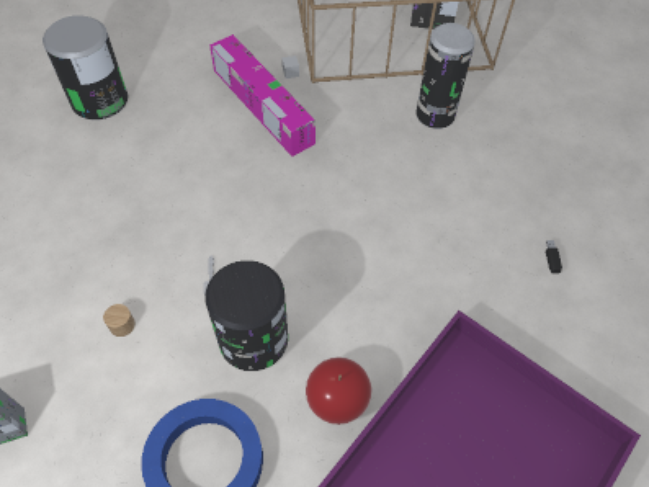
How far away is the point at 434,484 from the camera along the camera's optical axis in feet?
2.023

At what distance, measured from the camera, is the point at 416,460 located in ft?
2.064

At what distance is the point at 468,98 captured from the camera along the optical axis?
0.898 m

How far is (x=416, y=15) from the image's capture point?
957 millimetres

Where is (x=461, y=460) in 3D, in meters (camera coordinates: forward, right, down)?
(0.629, 0.136, 0.214)

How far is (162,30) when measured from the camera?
0.959 m

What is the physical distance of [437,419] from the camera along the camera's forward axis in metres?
0.651

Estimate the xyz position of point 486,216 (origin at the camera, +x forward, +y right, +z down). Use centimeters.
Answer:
(79.1, 20.0, -3.3)

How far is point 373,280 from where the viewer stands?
74.1 centimetres

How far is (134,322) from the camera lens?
70.7 centimetres

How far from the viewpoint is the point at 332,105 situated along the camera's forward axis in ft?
2.908

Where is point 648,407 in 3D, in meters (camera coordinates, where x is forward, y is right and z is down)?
(0.663, 0.341, 0.173)
